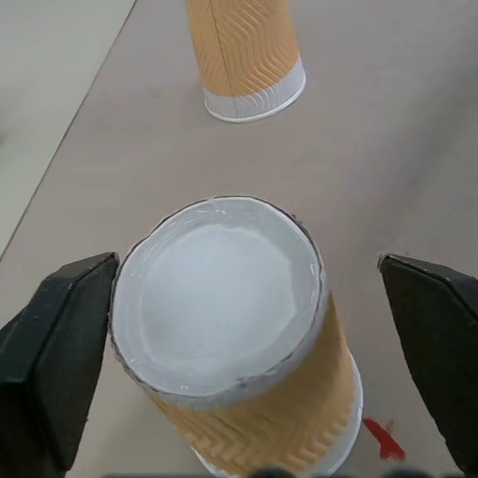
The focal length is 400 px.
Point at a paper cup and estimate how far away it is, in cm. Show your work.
Position in the image: (245, 44)
Opposite edges: (198, 64), (296, 44)
Size in the image = √((296 - 198)² + (64 - 44)²) = 100 px
Physical size ≈ 6.2 cm
Depth = focal length × physical size / size in the image = 400 × 6.2 / 100 = 24.8 cm
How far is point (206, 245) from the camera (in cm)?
9.9
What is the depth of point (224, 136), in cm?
26.1
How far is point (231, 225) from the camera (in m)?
0.10
